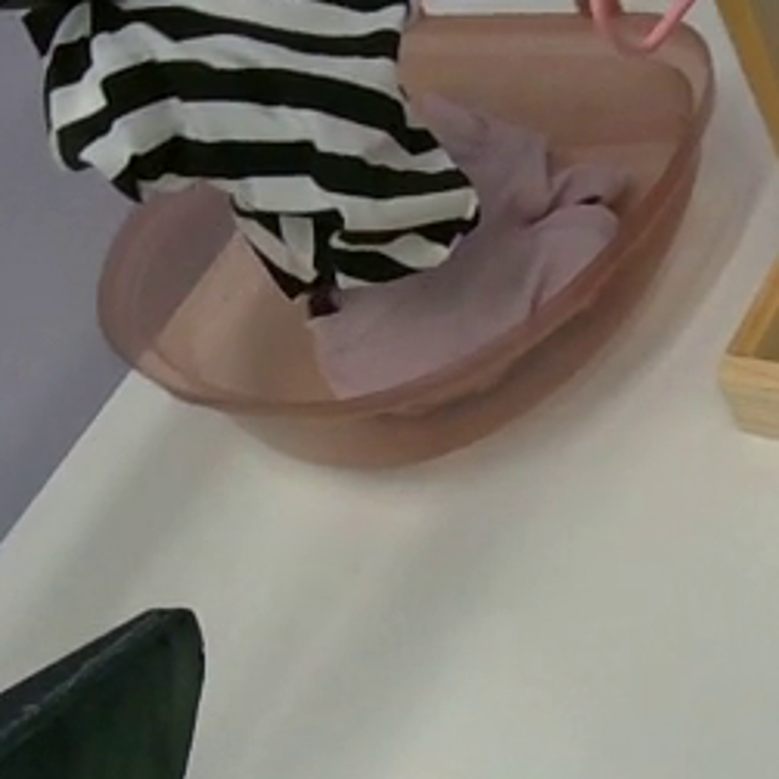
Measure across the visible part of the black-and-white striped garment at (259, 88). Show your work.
True span ≈ 20.8 cm
Opposite edges: (108, 1), (476, 214)
Span in pixels = √((476 − 108)² + (214 − 1)²) = 425 px
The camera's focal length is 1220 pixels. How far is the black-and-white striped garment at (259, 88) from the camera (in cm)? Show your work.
Depth = focal length × true span ÷ span in pixels = 1220 × 20.8 ÷ 425 = 59.7 cm
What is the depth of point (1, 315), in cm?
91.3
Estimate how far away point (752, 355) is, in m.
0.64
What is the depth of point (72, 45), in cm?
56.6
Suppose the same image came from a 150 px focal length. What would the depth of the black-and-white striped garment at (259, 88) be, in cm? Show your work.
Depth = focal length × true span ÷ span in pixels = 150 × 20.8 ÷ 425 = 7.3 cm
